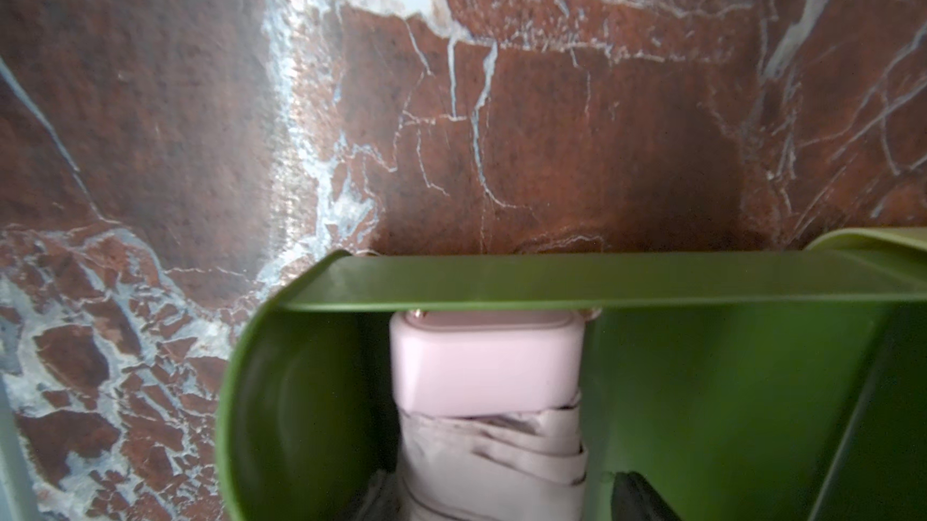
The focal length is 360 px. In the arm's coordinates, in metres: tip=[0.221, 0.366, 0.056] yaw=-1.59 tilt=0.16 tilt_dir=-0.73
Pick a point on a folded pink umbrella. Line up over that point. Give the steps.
Folded pink umbrella: pixel (490, 457)
Spot straight below the gripper: (504, 480)
Error right in the picture ~ -0.004 m
Error up in the picture ~ 0.007 m
Picture right, in the arm's axes = (cos(yaw), sin(yaw)) = (cos(-1.59), sin(-1.59)) = (-0.019, -1.000)
Picture up, in the arm's axes = (-sin(yaw), cos(yaw)) = (1.000, -0.019)
Move = error right * picture right + error up * picture up = -0.004 * (-0.019, -1.000) + 0.007 * (1.000, -0.019) = (0.007, 0.004) m
New position = tip + move = (0.221, 0.366) + (0.007, 0.004) = (0.228, 0.370) m
Distance to move = sqrt(0.007**2 + 0.004**2) = 0.008 m
Lined up before moving (within 0.02 m)? 0.008 < 0.02, so yes
